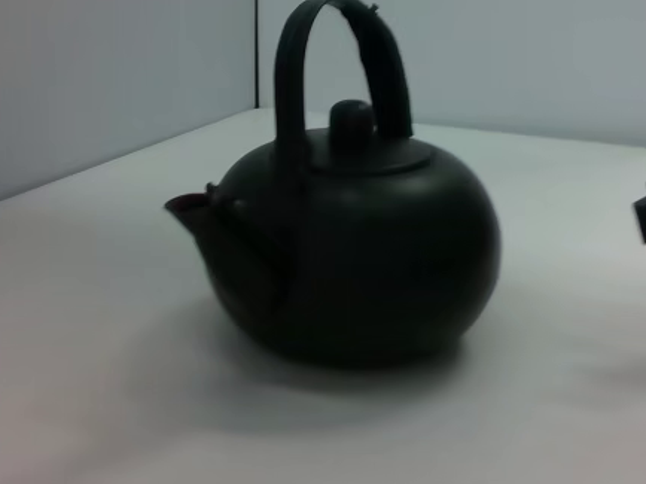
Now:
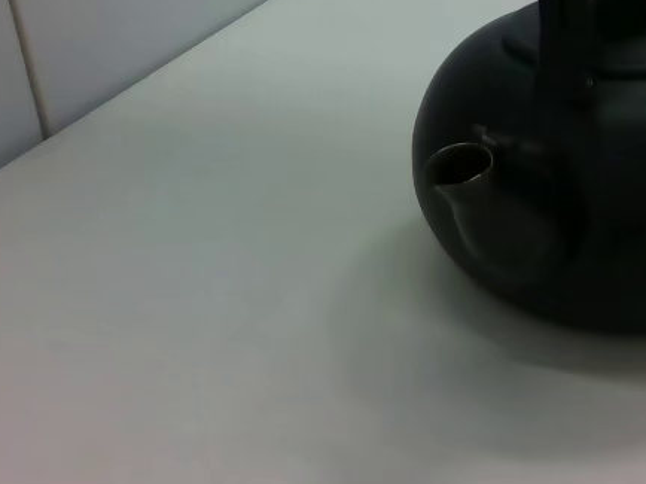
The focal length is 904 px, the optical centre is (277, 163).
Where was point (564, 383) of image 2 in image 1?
[283, 398]
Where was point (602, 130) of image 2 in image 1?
[313, 206]
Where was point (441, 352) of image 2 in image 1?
[202, 375]
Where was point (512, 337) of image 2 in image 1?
[258, 370]
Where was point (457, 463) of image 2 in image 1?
[186, 438]
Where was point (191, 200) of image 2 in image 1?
[46, 272]
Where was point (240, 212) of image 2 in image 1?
[83, 282]
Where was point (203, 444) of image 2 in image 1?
[2, 419]
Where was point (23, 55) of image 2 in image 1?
out of view
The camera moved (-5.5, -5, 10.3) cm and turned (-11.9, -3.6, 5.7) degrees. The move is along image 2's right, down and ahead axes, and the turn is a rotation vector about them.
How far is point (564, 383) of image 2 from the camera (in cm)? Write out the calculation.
Same point in image 1: (283, 398)
Lens distortion: small
Corrected for the turn = (283, 398) rotated by (11.9, 3.6, -5.7) degrees = (352, 201)
Shift in x = 352 - 564 = -212 px
Pixels from centre = 352 - 277 = 75 px
Depth = (focal length * move right - pixels from centre * move ahead) / shift = (904 * (-5.5) - 75 * 10.3) / (-212) = (-4972 - 772.5) / (-212) = -5744.5 / (-212) = 27.1 cm
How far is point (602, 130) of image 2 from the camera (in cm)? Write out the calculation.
Same point in image 1: (313, 206)
Lens distortion: small
Corrected for the turn = (313, 206) rotated by (11.9, 3.6, -5.7) degrees = (366, 10)
Shift in x = 366 - 602 = -236 px
Pixels from centre = 366 - 277 = 89 px
Depth = (focal length * move right - pixels from centre * move ahead) / shift = (904 * (-5.5) - 89 * 10.3) / (-236) = (-4972 - 916.7) / (-236) = -5888.7 / (-236) = 25.0 cm
